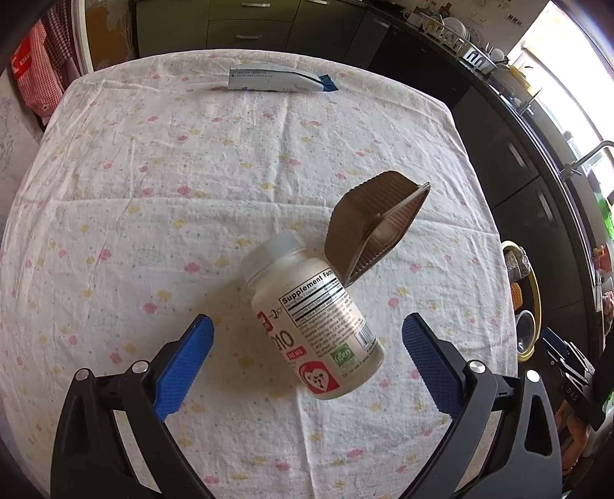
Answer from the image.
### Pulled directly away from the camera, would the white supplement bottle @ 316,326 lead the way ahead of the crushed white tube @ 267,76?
No

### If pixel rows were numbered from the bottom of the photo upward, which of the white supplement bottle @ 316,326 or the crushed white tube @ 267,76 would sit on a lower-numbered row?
The white supplement bottle

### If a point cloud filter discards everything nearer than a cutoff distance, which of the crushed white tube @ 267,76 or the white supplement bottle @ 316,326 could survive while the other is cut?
The crushed white tube

